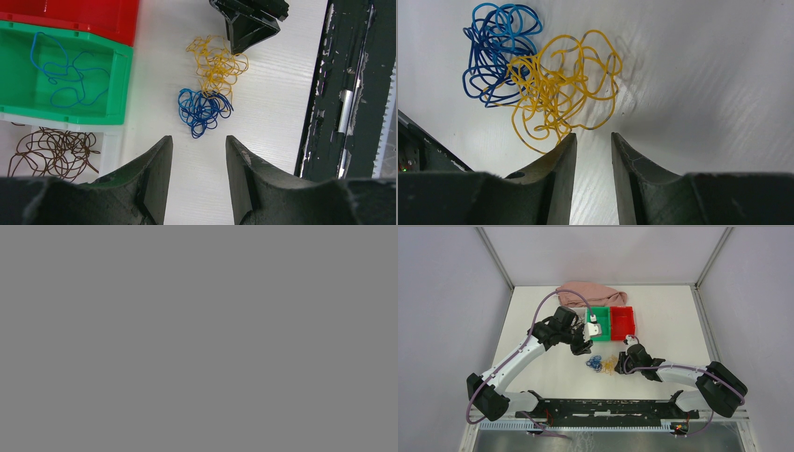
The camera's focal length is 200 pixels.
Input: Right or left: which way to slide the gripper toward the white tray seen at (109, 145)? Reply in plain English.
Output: left
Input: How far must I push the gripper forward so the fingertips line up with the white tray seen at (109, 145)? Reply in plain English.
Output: Around 0.076 m forward.
